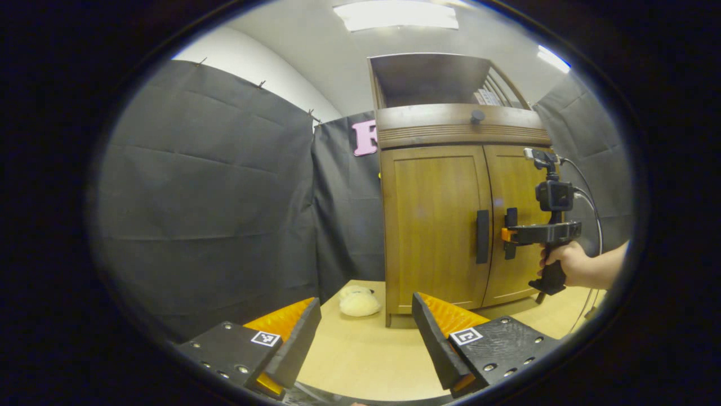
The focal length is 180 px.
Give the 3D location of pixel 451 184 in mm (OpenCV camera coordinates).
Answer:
(219, -60, 388)

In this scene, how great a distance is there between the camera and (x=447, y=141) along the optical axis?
1.263 feet

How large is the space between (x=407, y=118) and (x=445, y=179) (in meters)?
0.210

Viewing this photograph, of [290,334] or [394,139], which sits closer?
[290,334]

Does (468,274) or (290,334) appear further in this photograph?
(468,274)

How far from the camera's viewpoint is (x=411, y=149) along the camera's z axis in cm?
41.3

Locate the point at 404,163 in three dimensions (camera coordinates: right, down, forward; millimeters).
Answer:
(109, -120, 418)

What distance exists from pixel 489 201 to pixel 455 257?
6.85 inches

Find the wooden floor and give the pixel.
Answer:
(360,355)

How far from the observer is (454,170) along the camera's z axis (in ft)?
1.266

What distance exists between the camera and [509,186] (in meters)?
0.335

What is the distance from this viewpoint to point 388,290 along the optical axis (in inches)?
16.38

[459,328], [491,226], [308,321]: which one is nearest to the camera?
[459,328]

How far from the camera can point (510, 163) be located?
334 mm

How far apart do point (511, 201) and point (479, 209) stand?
0.101 m

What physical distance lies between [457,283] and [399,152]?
40.5 cm

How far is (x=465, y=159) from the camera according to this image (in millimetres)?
376

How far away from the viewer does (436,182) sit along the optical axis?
0.398 m
